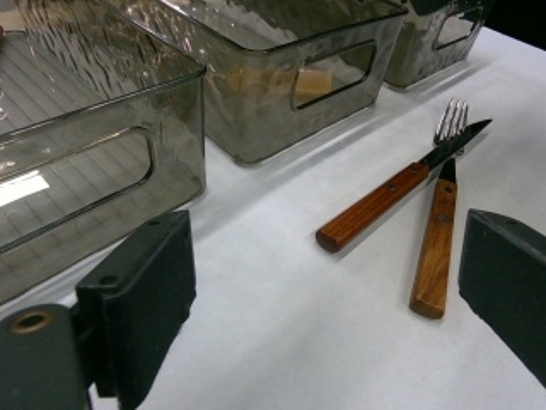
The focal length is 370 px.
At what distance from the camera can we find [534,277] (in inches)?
2.86

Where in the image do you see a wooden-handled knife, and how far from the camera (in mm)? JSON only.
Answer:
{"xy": [374, 205], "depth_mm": 212}

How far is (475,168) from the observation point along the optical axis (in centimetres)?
26.5

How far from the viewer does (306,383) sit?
5.93 inches

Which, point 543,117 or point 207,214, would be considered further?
point 543,117

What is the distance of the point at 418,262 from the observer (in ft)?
0.634

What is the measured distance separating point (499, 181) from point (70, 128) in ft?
0.871

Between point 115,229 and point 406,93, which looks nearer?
point 115,229

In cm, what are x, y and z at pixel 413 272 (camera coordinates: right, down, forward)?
(7.6, 3.6, 19.5)

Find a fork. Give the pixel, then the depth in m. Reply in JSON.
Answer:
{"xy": [434, 248], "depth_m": 0.193}

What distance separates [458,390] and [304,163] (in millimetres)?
156

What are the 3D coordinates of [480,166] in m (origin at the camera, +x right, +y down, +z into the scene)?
(0.156, -0.029, 0.268)

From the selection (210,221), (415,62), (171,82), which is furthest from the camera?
(415,62)

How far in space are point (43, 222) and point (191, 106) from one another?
8.7 cm

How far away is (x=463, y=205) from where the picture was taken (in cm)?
23.5

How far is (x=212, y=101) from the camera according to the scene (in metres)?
0.230

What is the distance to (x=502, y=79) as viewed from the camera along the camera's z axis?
0.379 meters

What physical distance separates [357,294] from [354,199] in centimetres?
6.9

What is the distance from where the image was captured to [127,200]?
7.04 inches
